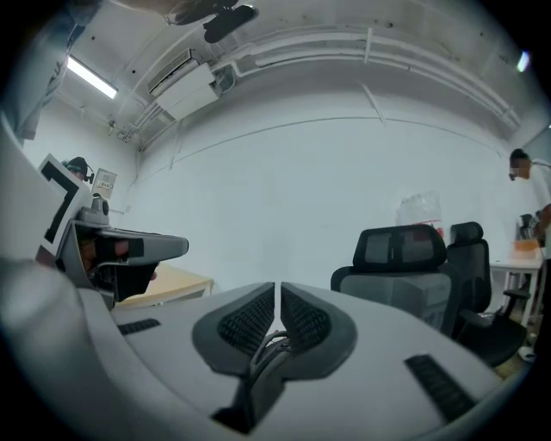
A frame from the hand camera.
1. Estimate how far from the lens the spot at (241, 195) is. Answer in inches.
39.1 in
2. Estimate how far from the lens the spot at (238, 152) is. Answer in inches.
43.2 in
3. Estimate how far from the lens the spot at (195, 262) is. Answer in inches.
40.3 in
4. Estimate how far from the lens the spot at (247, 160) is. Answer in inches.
41.1 in
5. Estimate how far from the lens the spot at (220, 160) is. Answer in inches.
45.1 in
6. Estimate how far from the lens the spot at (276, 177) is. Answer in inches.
36.7 in
